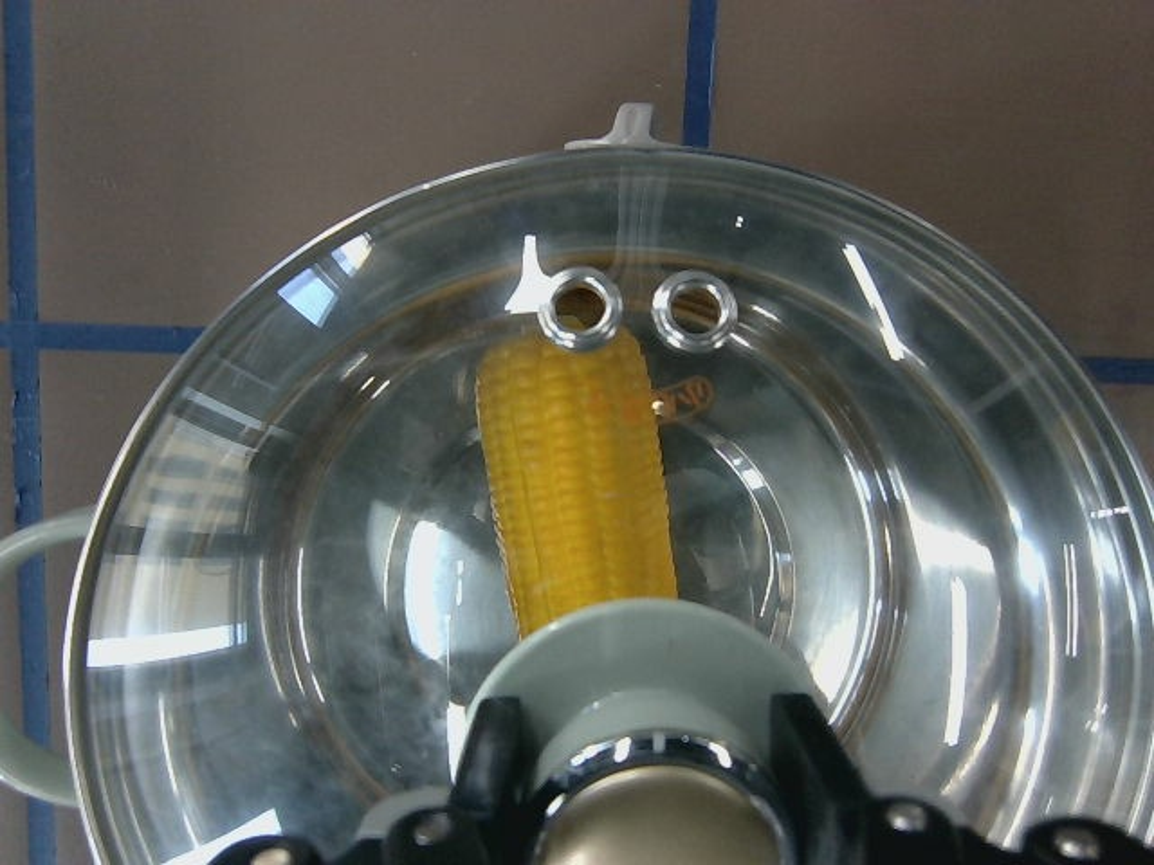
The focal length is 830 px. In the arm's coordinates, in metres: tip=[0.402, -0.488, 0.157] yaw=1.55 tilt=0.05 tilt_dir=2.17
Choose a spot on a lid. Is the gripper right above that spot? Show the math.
Lid: at (907, 491)
Going straight down, the gripper lands at: (644, 740)
Error right in the picture ≈ 0.082 m
Error up in the picture ≈ 0.037 m
Picture right, in the arm's axes = (cos(yaw), sin(yaw)) = (cos(1.55), sin(1.55)) = (0.021, 1.000)
Picture up, in the arm's axes = (-sin(yaw), cos(yaw)) = (-1.000, 0.021)
Move = error right · picture right + error up · picture up = 0.082 · (0.021, 1.000) + 0.037 · (-1.000, 0.021) = (-0.035, 0.083) m
Target = tip + move = (0.402, -0.488) + (-0.035, 0.083) = (0.367, -0.405) m
Distance to move = √((-0.035)² + 0.083²) = 0.090 m
Lined up (within 0.02 m)? 0.090 ≥ 0.02, so no
